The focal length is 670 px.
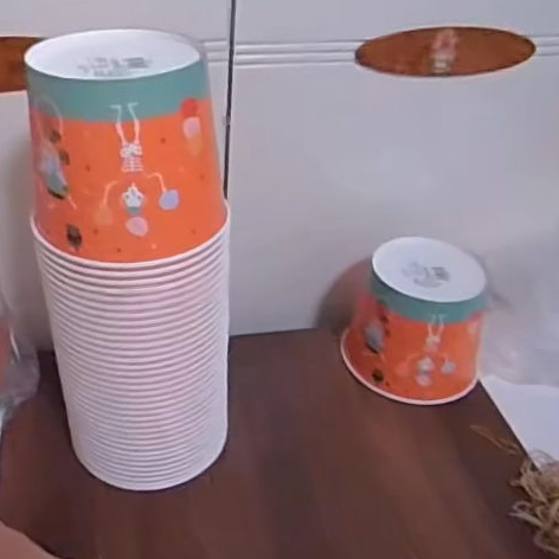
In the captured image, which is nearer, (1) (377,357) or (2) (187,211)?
(2) (187,211)

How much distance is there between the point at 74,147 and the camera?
45.8 centimetres

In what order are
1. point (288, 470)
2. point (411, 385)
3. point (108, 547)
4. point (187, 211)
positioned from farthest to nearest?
point (411, 385), point (288, 470), point (108, 547), point (187, 211)

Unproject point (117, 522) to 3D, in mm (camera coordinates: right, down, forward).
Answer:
(-159, 239, 624)

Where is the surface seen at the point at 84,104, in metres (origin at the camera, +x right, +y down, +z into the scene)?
(-0.132, -0.116, 0.443)

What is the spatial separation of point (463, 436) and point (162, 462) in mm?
339

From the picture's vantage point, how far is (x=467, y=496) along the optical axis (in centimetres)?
68.9

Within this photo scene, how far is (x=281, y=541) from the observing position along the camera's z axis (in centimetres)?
62.7

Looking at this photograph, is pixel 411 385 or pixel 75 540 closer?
pixel 75 540

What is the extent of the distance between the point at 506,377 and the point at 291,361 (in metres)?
0.260

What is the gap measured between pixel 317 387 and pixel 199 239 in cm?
32.7

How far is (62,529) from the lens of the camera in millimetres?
613

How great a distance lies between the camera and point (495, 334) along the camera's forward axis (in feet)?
2.729

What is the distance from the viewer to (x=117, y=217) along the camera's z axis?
479mm

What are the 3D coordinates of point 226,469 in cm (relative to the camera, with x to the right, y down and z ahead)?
(-5.7, 19.9, 67.8)

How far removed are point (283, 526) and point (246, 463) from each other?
0.077 m

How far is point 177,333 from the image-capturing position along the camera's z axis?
1.899 feet

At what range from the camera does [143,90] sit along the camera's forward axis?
0.446 meters

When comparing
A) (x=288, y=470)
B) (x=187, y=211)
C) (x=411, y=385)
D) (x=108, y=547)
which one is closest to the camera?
(x=187, y=211)

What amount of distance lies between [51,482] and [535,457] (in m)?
0.525

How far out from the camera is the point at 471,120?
0.865m

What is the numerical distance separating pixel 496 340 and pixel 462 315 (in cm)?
10.9

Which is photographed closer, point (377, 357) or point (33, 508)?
point (33, 508)
